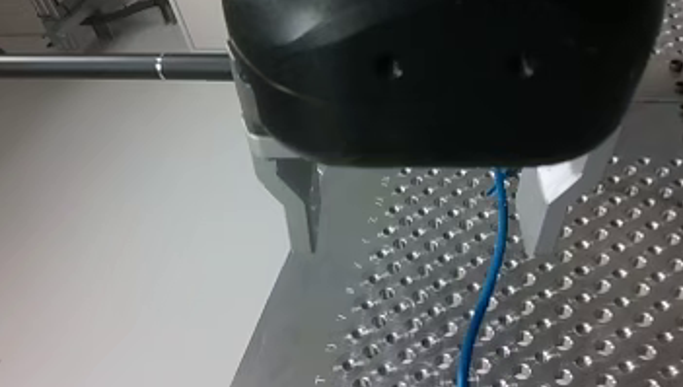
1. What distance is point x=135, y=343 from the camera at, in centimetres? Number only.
126.9
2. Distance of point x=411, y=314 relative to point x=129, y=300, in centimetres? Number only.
115.7
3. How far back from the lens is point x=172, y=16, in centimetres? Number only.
230.1
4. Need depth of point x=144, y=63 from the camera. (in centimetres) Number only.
68.9
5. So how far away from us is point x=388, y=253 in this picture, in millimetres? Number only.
378
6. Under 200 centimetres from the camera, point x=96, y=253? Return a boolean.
True
